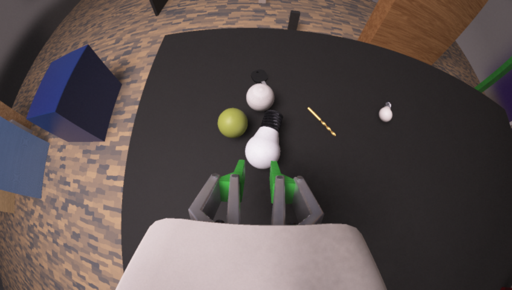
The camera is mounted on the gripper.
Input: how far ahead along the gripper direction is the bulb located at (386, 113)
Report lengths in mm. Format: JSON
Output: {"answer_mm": 113}
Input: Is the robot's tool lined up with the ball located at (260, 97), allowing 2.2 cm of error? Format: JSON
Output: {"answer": false}
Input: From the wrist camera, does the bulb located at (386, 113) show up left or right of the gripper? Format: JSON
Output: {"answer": "right"}
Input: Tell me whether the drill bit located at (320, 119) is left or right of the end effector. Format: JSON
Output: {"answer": "right"}
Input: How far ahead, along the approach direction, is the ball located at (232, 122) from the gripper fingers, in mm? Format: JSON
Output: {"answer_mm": 69}
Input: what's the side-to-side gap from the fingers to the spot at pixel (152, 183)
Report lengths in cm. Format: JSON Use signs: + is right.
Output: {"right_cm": -15.1}
